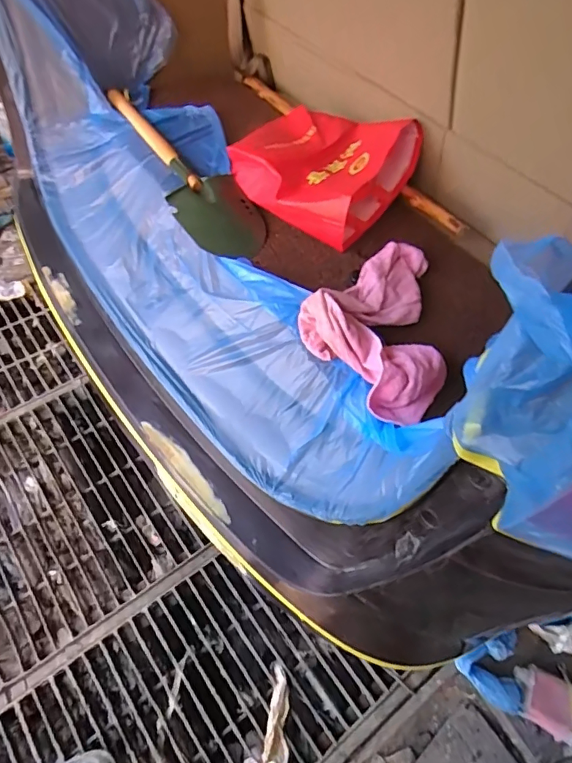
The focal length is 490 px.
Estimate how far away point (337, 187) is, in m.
0.98
